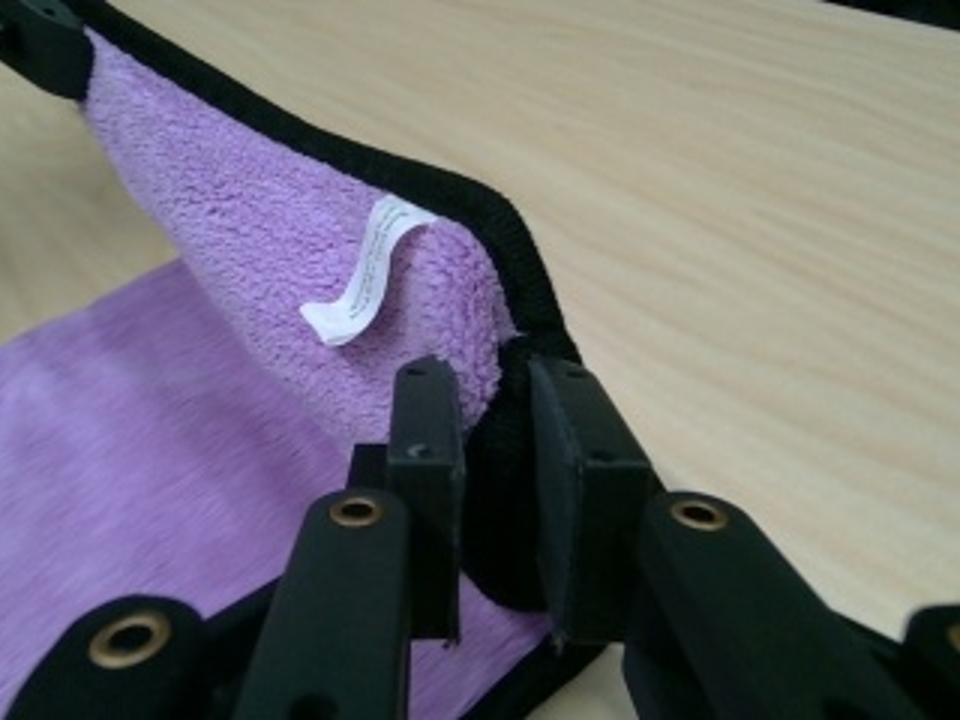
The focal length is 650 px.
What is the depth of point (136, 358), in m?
0.233
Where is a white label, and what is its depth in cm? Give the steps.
Pixel: (364, 274)
Opposite edges: (321, 336), (414, 204)
Apparent size = √((414 - 321)² + (336 - 204)²) = 161 px
Physical size ≈ 3.0 cm
Distance from the camera = focal length × physical size / apparent size = 650 × 3.0 / 161 = 12.1 cm
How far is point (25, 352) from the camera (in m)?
0.243
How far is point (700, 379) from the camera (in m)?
0.198
